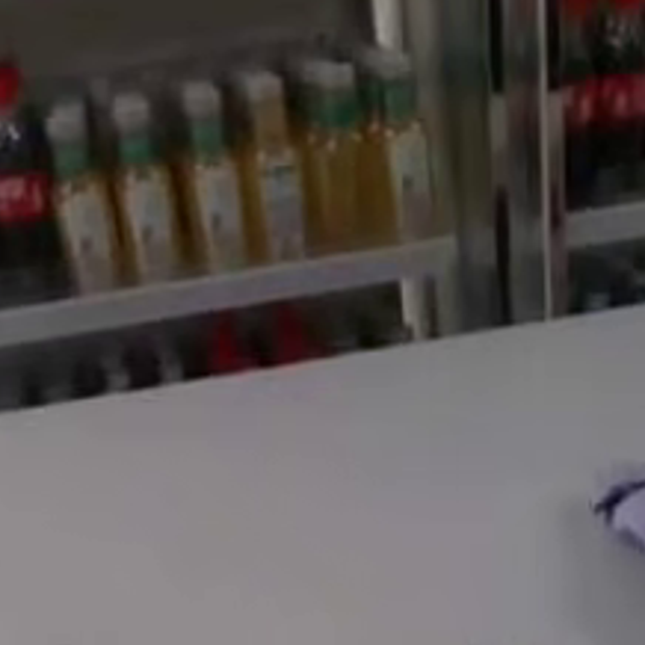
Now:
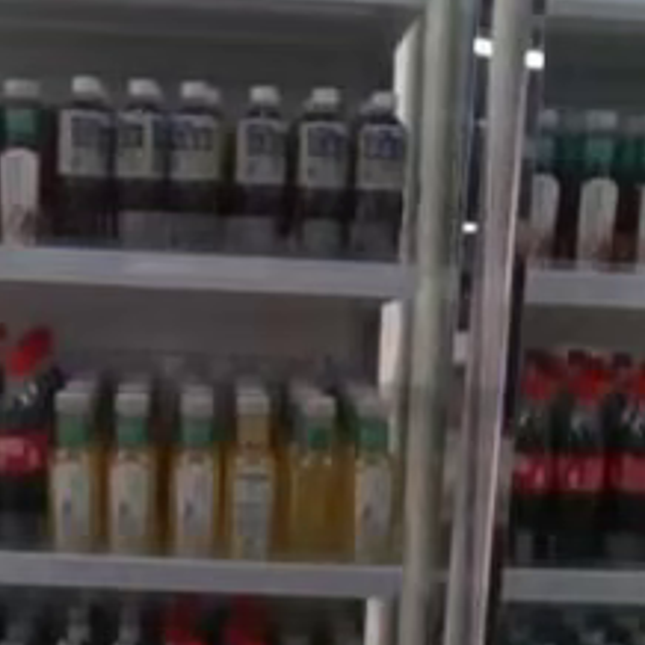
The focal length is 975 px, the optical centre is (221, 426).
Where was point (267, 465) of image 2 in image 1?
[291, 155]
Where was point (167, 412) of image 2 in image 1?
[169, 118]
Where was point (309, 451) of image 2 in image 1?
[332, 129]
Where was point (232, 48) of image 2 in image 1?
out of view
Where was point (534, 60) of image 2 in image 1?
out of view
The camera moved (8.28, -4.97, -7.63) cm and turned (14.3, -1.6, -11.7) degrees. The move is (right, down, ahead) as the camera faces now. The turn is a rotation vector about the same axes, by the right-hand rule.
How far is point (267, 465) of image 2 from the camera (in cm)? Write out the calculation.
Same point in image 1: (291, 155)
Lens distortion: small
Corrected for the turn = (291, 155) rotated by (-14.3, 1.6, 11.7) degrees = (343, 425)
Parallax in x = 343 - 267 = 76 px
Pixels from centre = 343 - 221 = 122 px
Depth = (focal length × move right - pixels from centre × move ahead) / parallax = (975 × 8.28 - 122 × (-7.63)) / 76 = (8073 - (-930.86)) / 76 = 9003.86 / 76 = 118.5 cm
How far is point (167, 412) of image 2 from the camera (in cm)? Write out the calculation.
Same point in image 1: (169, 118)
Lens distortion: small
Corrected for the turn = (169, 118) rotated by (-14.3, 1.6, 11.7) degrees = (234, 368)
Parallax in x = 234 - 167 = 67 px
Pixels from centre = 234 - 221 = 13 px
Depth = (focal length × move right - pixels from centre × move ahead) / parallax = (975 × 8.28 - 13 × (-7.63)) / 67 = (8073 - (-99.19)) / 67 = 8172.19 / 67 = 122.0 cm
